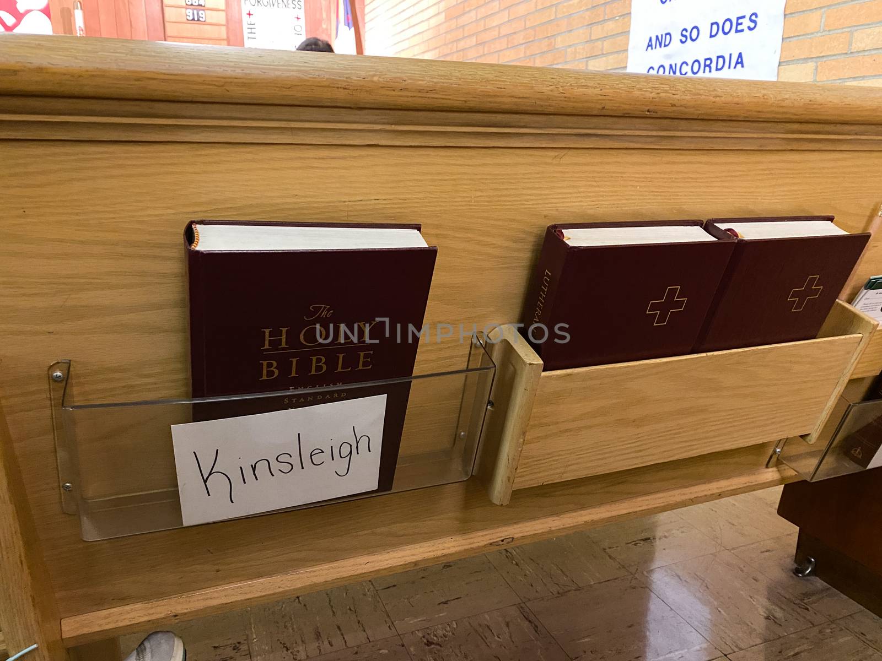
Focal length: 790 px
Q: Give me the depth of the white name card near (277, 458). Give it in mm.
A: 489 mm
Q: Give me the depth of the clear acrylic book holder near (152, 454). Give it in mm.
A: 484 mm
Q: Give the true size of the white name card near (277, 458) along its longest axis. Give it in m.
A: 0.129 m
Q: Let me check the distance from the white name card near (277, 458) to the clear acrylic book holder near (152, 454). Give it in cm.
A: 7.6 cm
